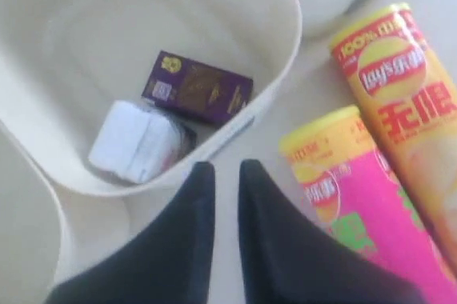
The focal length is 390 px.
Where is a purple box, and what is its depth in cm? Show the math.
Position in the image: (206, 93)
Edges: (189, 116), (206, 65)
Apparent size = sqrt((206 - 189)^2 + (116 - 65)^2) = 54 px
Physical size ≈ 4.7 cm
Depth = focal length * physical size / apparent size = 390 * 4.7 / 54 = 33.9 cm
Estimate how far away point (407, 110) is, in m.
0.290
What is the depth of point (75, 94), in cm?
37.6
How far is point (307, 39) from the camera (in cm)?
36.9
